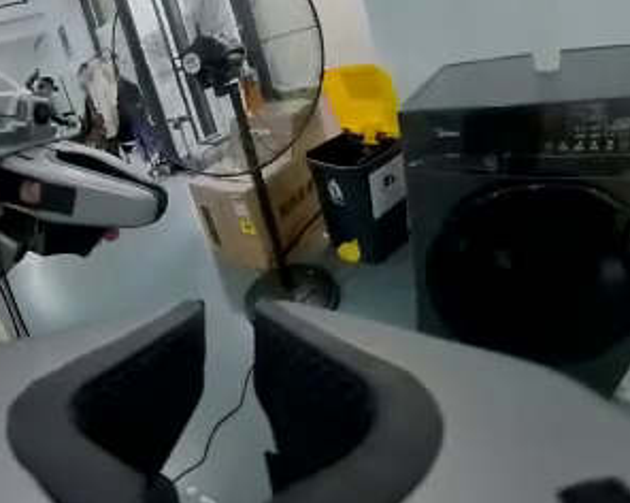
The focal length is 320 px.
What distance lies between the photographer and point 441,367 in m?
0.080

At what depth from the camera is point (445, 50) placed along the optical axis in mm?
1093

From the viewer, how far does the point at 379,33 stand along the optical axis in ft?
3.817

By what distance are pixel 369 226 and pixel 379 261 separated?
0.202m

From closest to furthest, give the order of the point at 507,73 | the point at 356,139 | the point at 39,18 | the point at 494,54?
the point at 507,73, the point at 494,54, the point at 356,139, the point at 39,18

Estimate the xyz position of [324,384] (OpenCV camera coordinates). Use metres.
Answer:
(0.003, 0.035, 0.089)

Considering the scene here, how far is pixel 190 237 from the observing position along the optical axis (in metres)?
2.110

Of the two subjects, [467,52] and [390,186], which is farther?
[390,186]

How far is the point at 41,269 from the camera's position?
6.819 ft

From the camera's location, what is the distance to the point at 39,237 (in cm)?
18.6

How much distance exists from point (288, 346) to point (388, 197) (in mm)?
1382

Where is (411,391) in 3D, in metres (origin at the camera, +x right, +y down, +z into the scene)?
(0.022, 0.031, 0.075)

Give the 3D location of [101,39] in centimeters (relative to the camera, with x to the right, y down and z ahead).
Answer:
(-248.4, -241.7, 268.4)

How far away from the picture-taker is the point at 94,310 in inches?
64.66

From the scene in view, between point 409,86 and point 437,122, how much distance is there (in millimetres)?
799

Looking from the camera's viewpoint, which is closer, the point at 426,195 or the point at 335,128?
the point at 426,195

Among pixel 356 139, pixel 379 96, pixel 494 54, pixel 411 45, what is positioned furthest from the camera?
pixel 356 139

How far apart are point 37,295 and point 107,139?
1839 millimetres

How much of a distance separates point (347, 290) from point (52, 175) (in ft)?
4.602

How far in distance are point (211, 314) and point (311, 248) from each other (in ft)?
2.031

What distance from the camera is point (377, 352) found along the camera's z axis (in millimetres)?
87

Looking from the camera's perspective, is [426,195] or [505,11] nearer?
[426,195]

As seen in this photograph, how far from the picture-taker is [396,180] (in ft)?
4.625
